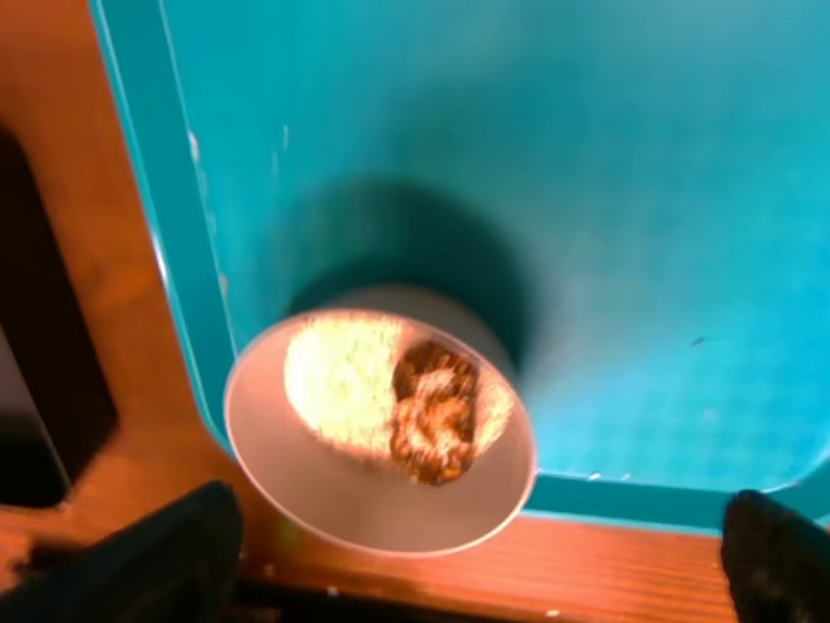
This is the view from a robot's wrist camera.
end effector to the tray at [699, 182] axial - 0.122 meters.
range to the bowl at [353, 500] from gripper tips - 0.168 meters.
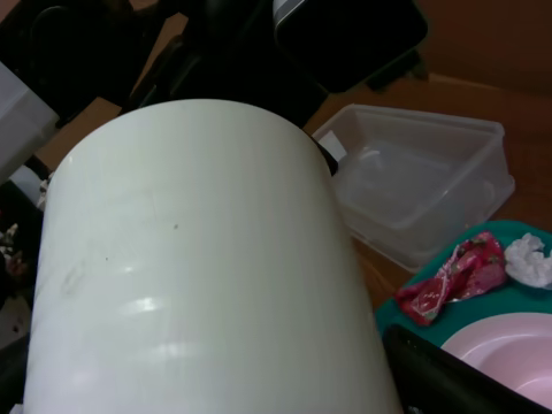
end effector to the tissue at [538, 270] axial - 0.241 meters.
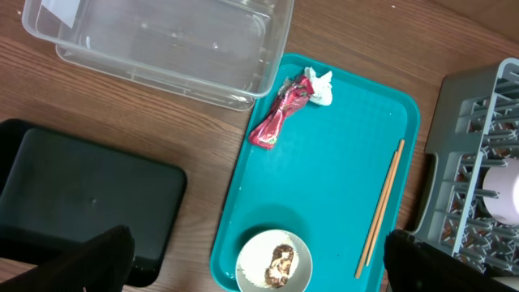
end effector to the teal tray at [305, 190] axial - 0.313 meters.
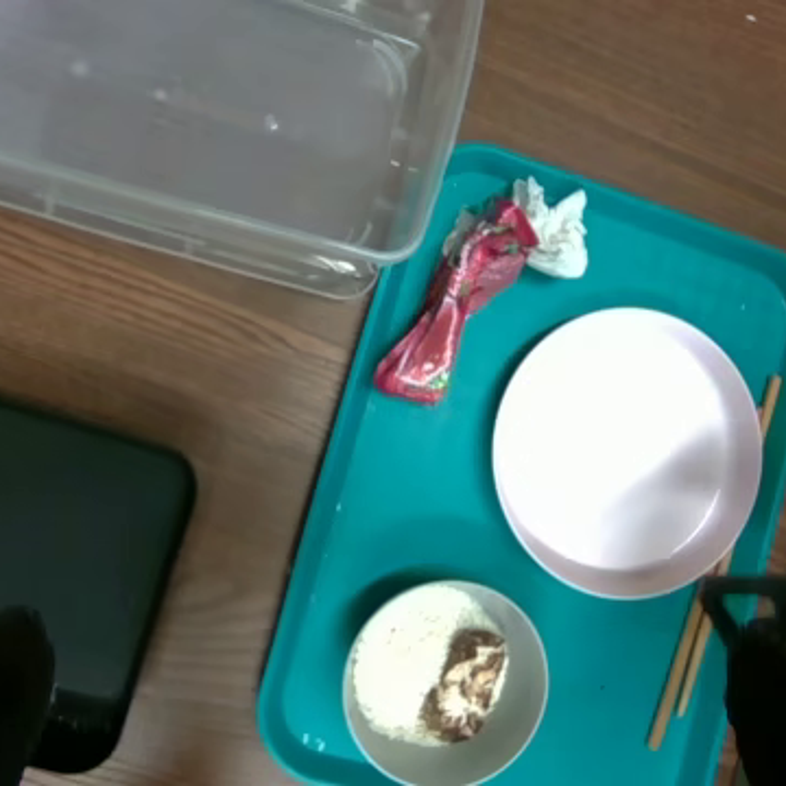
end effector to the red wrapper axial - 0.343 meters.
